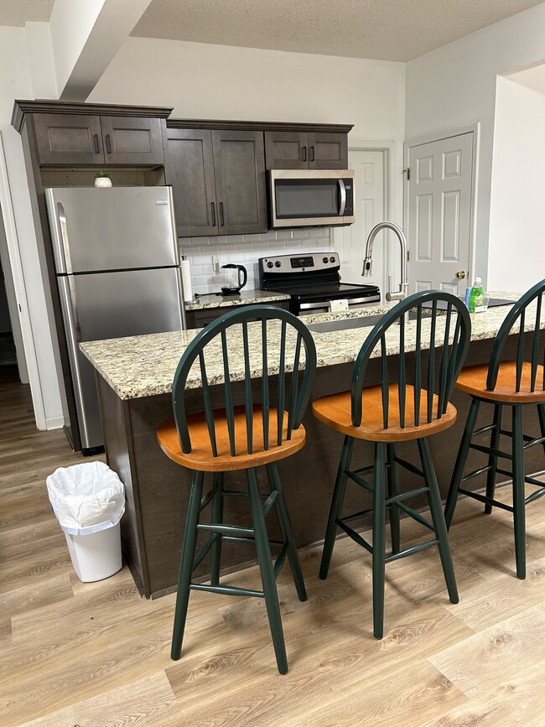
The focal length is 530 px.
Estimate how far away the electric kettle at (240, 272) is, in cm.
437.5
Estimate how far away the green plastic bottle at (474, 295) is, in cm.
259.2
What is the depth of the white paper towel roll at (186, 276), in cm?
381.1
